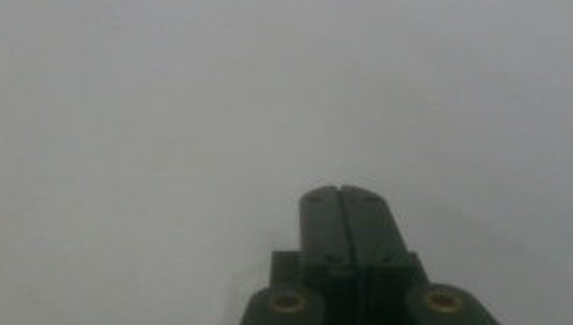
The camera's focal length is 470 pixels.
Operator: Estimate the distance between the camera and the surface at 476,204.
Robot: 14.9 centimetres
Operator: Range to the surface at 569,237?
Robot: 14.2 centimetres
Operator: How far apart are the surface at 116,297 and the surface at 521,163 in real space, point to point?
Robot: 13.7 centimetres
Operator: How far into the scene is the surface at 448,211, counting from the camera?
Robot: 14.8 centimetres
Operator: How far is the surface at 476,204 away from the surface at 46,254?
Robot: 13.9 centimetres
